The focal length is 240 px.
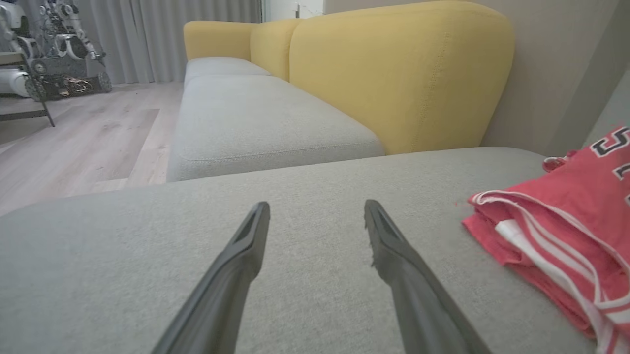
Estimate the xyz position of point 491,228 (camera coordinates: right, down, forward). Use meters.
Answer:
(0.190, 0.044, 0.254)

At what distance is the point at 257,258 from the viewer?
3.25 inches

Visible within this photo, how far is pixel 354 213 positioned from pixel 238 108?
0.589 metres

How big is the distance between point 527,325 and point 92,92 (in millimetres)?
3408

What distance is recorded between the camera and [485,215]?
26.0 cm

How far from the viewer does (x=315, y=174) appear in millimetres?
384

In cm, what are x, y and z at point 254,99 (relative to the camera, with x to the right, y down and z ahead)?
(-21.3, -31.0, 84.1)

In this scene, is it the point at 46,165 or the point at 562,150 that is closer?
the point at 562,150

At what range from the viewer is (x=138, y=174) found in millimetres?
1067

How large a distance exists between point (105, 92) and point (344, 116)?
2902 millimetres

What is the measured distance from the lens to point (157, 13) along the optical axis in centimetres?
267.3

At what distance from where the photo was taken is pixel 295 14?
2035 millimetres

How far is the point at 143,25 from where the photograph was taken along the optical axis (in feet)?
8.775

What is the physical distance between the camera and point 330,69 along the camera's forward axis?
0.990m

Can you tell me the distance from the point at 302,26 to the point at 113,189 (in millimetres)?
1198

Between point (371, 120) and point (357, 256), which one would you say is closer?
point (357, 256)

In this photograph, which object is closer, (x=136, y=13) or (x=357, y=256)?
(x=357, y=256)

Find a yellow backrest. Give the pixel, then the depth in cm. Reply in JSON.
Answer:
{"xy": [393, 73], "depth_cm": 66.9}
